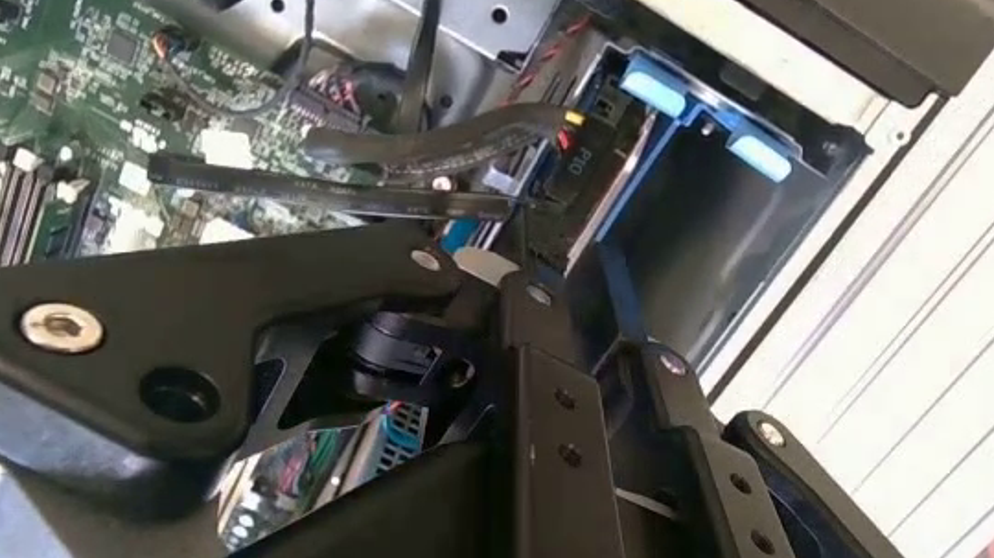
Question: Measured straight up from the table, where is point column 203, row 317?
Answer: approx. 26.6 centimetres

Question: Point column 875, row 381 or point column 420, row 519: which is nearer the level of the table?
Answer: point column 875, row 381

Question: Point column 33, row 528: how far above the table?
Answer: approx. 28.6 centimetres

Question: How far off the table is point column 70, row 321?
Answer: approx. 27.4 centimetres

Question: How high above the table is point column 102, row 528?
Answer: approx. 28.6 centimetres

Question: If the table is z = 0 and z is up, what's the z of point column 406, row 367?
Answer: approx. 24.4 centimetres

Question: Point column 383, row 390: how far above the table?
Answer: approx. 24.7 centimetres

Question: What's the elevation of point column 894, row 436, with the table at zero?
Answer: approx. 0.0 centimetres

